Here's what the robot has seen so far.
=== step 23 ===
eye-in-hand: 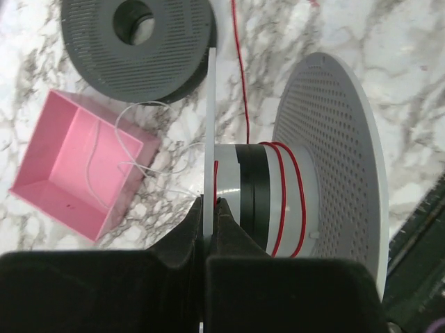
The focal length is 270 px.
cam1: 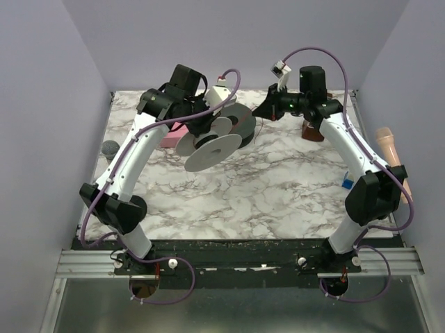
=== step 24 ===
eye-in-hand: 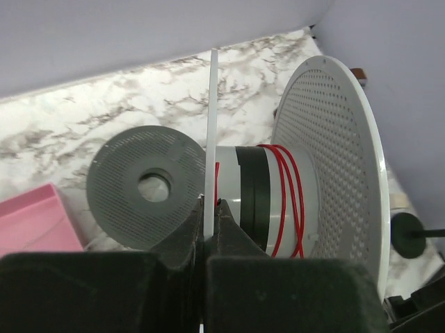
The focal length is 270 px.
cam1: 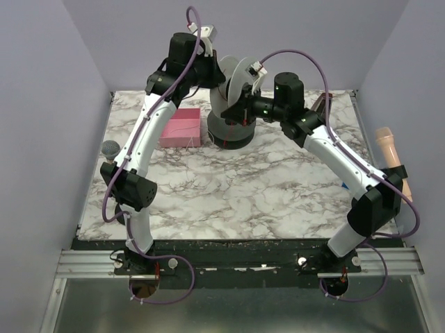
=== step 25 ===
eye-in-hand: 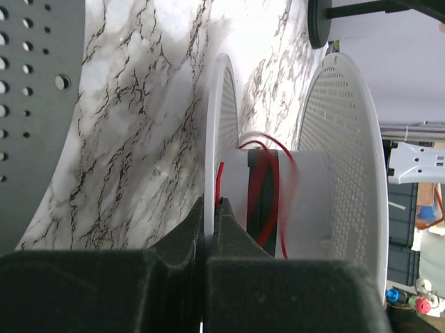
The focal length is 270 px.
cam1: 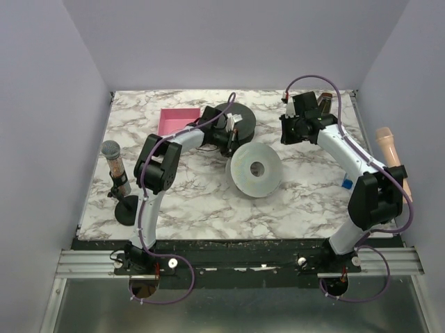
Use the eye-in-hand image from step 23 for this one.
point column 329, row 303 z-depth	3 cm
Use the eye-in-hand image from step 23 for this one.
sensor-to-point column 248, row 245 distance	8 cm
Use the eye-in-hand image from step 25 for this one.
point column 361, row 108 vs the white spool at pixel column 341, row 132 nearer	Point column 361, row 108
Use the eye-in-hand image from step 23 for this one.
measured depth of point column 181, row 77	35 cm
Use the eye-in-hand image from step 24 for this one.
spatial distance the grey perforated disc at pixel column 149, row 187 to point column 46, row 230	17 cm
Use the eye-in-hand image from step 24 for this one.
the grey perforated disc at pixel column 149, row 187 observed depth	48 cm
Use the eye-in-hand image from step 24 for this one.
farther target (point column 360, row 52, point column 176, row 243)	Point column 360, row 52
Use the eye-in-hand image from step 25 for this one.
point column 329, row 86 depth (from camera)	16 cm
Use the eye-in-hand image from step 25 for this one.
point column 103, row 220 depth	16 cm
